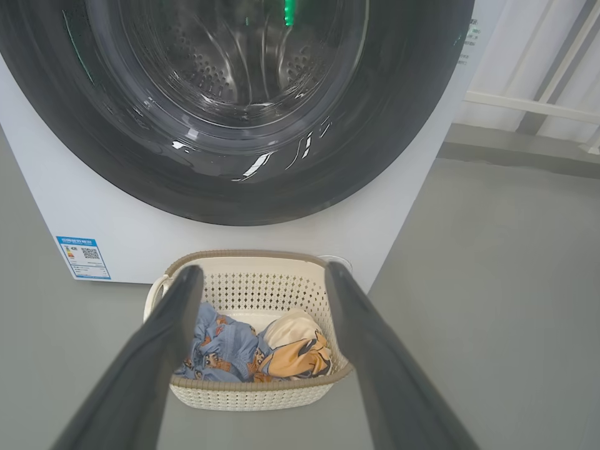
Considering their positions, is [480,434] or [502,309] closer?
[480,434]

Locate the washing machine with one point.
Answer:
(59, 199)

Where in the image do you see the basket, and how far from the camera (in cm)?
[247, 255], 52.1 cm

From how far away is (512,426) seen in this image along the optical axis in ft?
1.667

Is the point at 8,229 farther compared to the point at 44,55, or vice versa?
the point at 8,229

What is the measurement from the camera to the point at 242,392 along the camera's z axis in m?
0.375

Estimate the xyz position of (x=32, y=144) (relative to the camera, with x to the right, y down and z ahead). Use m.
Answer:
(-0.344, -0.103, 0.361)

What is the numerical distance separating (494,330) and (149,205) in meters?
0.687

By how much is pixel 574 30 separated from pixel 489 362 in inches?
51.69

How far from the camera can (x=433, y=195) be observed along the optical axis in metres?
1.033

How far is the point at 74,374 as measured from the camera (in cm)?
43.5

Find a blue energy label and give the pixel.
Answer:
[84,257]

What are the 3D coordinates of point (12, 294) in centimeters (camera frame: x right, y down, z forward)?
(-51.8, 12.6, 50.7)

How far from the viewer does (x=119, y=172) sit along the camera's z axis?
36.7 cm

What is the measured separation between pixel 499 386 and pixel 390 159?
46.2 cm

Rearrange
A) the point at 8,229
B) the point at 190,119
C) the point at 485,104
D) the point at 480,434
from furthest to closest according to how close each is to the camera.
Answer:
the point at 485,104 → the point at 8,229 → the point at 480,434 → the point at 190,119

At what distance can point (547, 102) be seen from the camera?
1.356 metres

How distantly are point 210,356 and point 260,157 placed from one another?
0.935 feet

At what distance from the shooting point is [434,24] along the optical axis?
302 mm

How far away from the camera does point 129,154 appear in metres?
0.357
